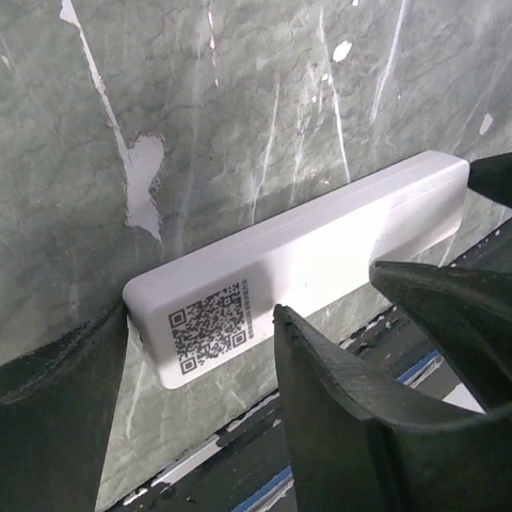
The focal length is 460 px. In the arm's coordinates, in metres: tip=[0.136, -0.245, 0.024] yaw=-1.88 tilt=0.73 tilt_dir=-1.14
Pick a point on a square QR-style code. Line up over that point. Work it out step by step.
Square QR-style code: pixel (210, 325)
Where the gripper would land: (198, 312)
Offset right in the image ≈ 0.001 m
Offset up in the image ≈ -0.003 m
Image right, in the arm's axes = (cos(yaw), sin(yaw)) = (cos(-1.88), sin(-1.88)) = (-0.304, -0.953)
Image up, in the arm's axes = (-sin(yaw), cos(yaw)) = (0.953, -0.304)
Move = offset right × image right + offset up × image up = 0.001 × (-0.304, -0.953) + (-0.003) × (0.953, -0.304) = (-0.003, 0.000) m
Goal = tip + move = (0.136, -0.245) + (-0.003, 0.000) = (0.133, -0.245) m
Length of the move = √((-0.003)² + 0.000²) = 0.003 m
Lined up before moving (within 0.02 m)? 0.003 < 0.02, so yes
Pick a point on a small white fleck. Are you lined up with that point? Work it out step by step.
Small white fleck: pixel (342, 50)
Where the gripper would land: (198, 312)
Offset right in the image ≈ 0.064 m
Offset up in the image ≈ 0.078 m
Image right, in the arm's axes = (cos(yaw), sin(yaw)) = (cos(-1.88), sin(-1.88)) = (-0.304, -0.953)
Image up, in the arm's axes = (-sin(yaw), cos(yaw)) = (0.953, -0.304)
Move = offset right × image right + offset up × image up = 0.064 × (-0.304, -0.953) + 0.078 × (0.953, -0.304) = (0.055, -0.085) m
Goal = tip + move = (0.136, -0.245) + (0.055, -0.085) = (0.191, -0.330) m
Length of the move = √(0.055² + (-0.085)²) = 0.101 m
Lined up (within 0.02 m)? 0.101 ≥ 0.02, so no
